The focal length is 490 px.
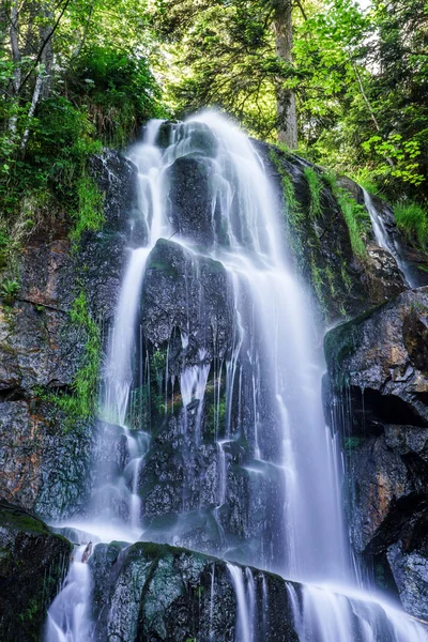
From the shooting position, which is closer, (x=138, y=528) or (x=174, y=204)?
(x=138, y=528)

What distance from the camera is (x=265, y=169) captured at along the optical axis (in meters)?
9.64

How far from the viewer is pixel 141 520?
5.25 metres

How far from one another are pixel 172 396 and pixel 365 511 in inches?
104

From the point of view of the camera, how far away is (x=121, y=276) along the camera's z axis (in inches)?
268

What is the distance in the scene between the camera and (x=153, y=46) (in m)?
12.3

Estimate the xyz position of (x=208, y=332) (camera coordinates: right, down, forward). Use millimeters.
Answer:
(-77, 148, 6430)

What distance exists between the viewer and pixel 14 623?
385 cm

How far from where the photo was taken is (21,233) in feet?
21.8

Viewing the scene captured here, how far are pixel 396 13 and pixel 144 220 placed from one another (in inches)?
363

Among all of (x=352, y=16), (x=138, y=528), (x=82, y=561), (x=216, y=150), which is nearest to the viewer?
(x=82, y=561)

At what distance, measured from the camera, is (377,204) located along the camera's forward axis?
10.7 meters

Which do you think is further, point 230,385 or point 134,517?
point 230,385

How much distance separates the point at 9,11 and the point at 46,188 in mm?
3420

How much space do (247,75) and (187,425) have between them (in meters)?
10.6

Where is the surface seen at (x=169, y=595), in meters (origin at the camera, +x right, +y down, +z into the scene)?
(-0.35, 2.17, 3.87)

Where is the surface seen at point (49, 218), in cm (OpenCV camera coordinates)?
(-237, -148, 706)

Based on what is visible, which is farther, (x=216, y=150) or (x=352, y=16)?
(x=352, y=16)

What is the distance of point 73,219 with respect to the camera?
720 cm

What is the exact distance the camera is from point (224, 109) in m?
13.5

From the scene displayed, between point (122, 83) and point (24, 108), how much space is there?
3.22 m

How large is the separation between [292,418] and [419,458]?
1.58m

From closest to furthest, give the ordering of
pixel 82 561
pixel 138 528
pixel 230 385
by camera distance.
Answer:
pixel 82 561 < pixel 138 528 < pixel 230 385
